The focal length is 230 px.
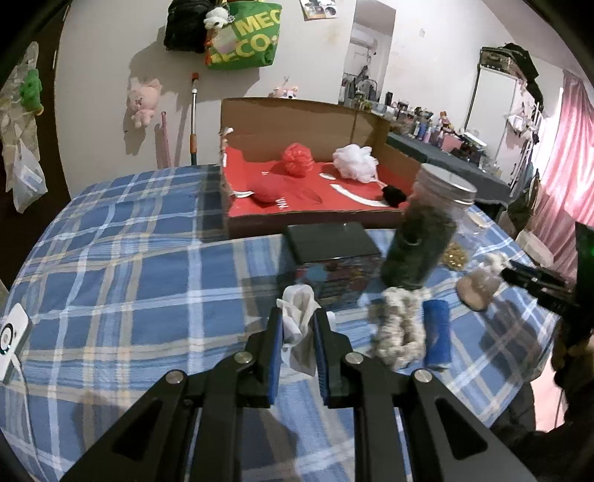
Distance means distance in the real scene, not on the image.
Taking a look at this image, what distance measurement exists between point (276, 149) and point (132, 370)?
44.4cm

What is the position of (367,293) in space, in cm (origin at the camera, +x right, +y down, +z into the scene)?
(6.9, 3.6, 21.6)

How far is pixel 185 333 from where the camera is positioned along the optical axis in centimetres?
15.6

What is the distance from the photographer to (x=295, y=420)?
0.399 feet

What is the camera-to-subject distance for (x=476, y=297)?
0.22 metres

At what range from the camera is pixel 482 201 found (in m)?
1.07

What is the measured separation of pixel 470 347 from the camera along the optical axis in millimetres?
174

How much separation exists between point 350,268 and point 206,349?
0.12m

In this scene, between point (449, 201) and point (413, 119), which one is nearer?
point (449, 201)

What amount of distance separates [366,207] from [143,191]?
14.78 inches

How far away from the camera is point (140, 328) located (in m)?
0.15

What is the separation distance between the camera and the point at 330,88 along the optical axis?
3.433 ft

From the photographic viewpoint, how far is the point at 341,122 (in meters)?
0.42

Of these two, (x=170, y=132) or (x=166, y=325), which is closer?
(x=166, y=325)

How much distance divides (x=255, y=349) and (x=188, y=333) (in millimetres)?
100

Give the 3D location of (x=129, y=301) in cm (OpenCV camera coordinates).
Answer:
(-15.4, 4.1, 16.4)

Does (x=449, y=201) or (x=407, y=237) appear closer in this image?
(x=449, y=201)

